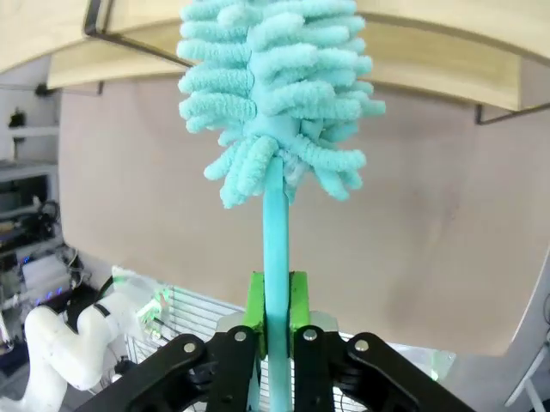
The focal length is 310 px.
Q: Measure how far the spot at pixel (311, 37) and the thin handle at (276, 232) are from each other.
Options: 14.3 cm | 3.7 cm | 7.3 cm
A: 7.3 cm
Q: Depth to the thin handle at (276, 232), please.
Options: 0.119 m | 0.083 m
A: 0.119 m
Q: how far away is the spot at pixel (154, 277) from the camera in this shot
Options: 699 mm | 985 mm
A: 699 mm
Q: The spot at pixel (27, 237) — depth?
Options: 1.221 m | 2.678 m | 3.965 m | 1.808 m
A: 1.808 m
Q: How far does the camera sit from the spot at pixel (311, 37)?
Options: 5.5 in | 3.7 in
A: 3.7 in
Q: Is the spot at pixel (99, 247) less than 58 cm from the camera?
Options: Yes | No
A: No
